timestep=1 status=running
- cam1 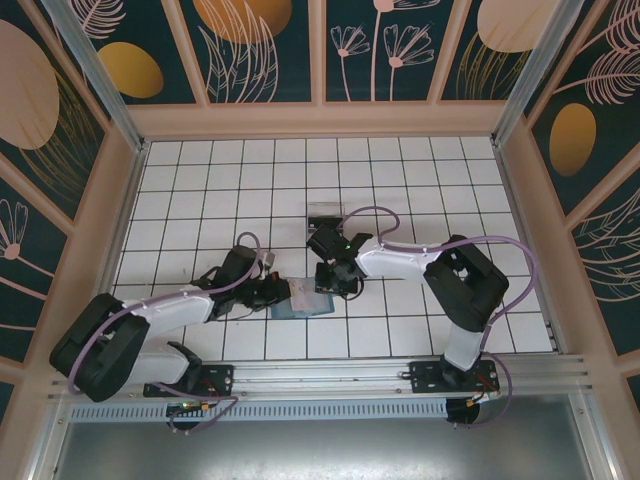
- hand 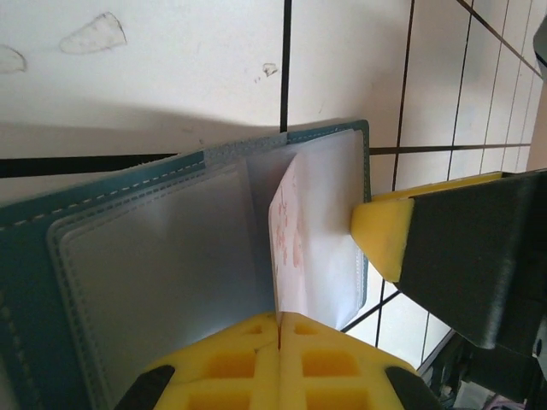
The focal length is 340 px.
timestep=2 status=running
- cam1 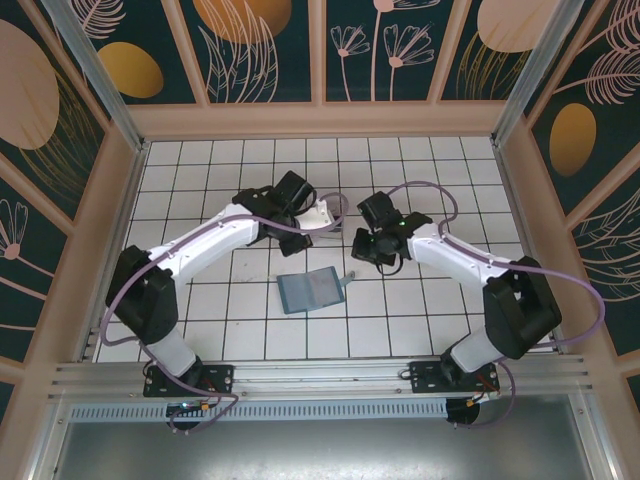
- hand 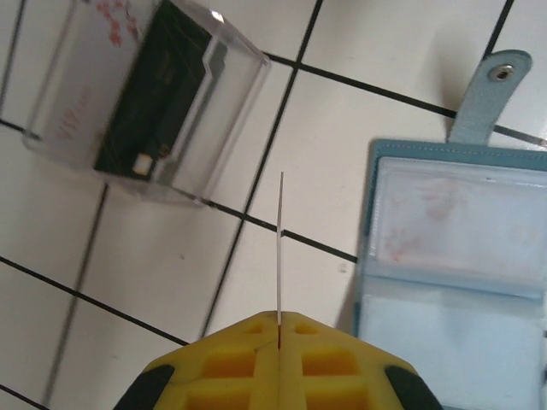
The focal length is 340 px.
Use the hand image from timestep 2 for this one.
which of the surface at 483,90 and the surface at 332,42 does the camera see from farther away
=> the surface at 332,42
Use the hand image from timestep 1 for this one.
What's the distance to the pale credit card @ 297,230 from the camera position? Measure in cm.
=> approx. 12.9 centimeters
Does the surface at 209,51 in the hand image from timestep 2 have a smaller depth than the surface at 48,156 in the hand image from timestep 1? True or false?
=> false
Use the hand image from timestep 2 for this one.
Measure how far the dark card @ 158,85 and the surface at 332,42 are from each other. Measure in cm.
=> approx. 10.5 centimeters
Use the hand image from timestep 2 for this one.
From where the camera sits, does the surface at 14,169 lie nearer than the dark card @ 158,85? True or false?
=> false
